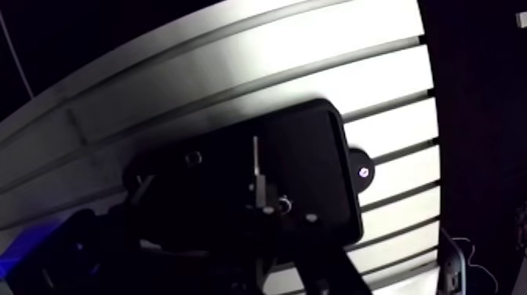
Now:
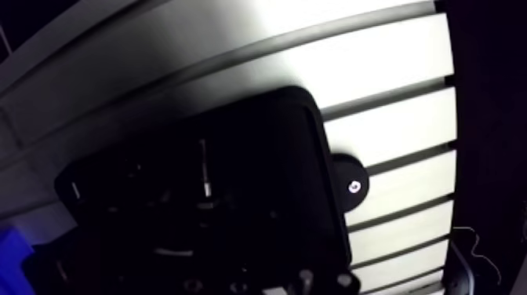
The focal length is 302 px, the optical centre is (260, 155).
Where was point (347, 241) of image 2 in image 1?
[360, 219]
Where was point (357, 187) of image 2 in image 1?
[366, 173]
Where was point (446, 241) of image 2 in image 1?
[437, 223]
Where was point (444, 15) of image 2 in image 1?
[425, 45]
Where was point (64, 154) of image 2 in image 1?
[130, 150]
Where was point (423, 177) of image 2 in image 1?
[415, 166]
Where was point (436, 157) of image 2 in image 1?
[424, 150]
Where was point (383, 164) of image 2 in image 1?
[384, 156]
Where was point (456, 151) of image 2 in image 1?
[438, 146]
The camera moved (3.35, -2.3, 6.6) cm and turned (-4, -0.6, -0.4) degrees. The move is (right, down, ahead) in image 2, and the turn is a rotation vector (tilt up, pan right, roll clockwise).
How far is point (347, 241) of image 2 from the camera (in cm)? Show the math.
In image 1: (360, 219)
Lens distortion: too large to triangulate
Depth by eye: about 20.8 cm
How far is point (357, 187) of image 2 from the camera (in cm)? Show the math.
In image 1: (366, 173)
Lens distortion: too large to triangulate
Depth by eye: about 19.3 cm
